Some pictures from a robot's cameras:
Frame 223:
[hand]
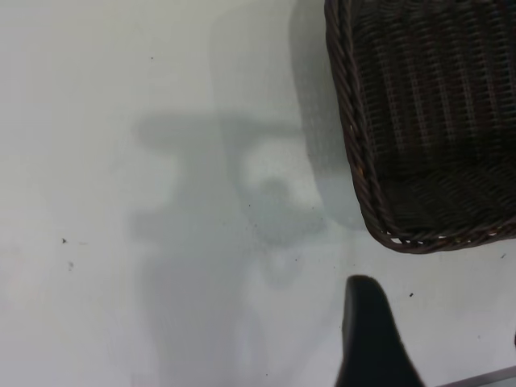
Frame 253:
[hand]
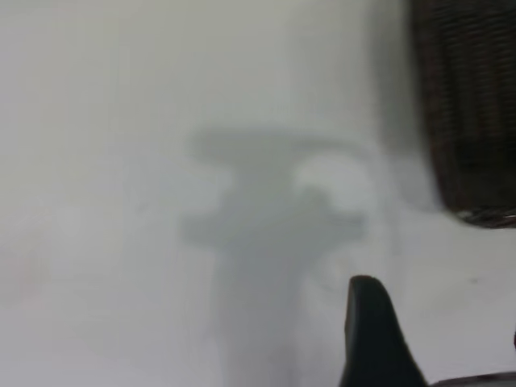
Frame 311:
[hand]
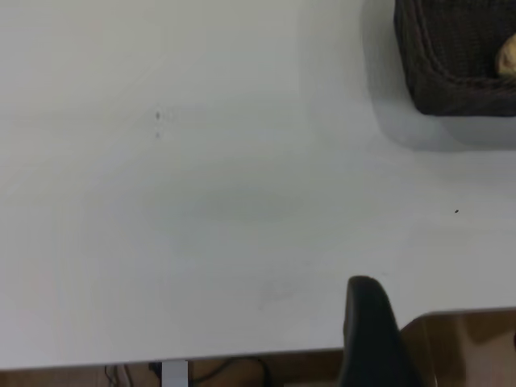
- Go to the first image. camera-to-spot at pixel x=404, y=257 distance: 44 cm.
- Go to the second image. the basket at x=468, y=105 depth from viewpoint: 43 cm.
